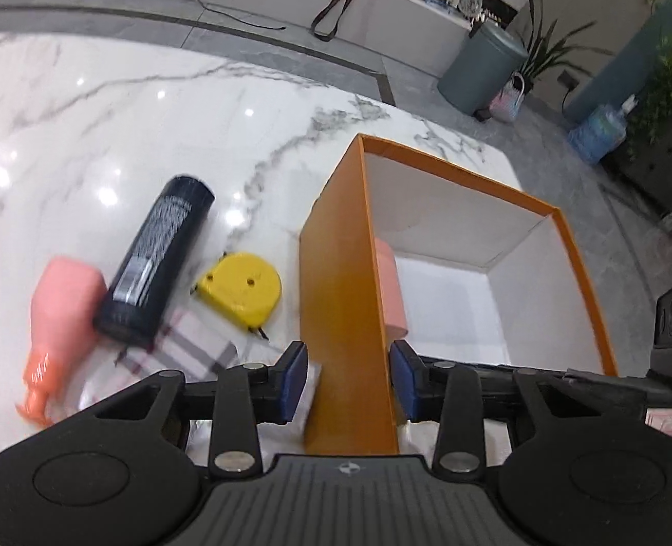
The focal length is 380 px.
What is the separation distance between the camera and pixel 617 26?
1.416 metres

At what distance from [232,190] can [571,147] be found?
8.172 feet

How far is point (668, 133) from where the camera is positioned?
5.748ft

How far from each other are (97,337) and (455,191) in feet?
0.914

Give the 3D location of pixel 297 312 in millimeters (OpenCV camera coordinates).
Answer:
(-29, 30, 291)

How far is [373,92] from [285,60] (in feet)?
1.136

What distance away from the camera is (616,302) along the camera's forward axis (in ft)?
4.439

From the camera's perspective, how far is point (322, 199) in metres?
0.279

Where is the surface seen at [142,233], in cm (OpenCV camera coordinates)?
(-13.0, -2.5, 23.3)

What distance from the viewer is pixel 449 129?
21.26 inches

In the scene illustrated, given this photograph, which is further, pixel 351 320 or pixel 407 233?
pixel 407 233

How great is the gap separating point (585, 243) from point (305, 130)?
156.6 centimetres

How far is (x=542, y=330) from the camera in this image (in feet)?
1.041

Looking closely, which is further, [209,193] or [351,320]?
[209,193]

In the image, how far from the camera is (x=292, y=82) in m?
0.440

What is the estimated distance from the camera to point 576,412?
7.5 cm

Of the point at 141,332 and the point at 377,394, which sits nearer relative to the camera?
the point at 377,394

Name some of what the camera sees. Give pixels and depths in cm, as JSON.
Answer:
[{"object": "checked cloth packet", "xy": [193, 353], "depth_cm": 22.4}, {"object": "yellow tape measure", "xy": [239, 288], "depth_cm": 26.0}, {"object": "marble table", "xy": [90, 147], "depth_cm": 28.1}, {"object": "grey bin", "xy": [486, 70], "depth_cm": 136.1}, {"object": "dark bottle", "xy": [157, 260], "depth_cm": 22.2}, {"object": "orange box", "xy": [342, 306], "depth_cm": 21.5}]
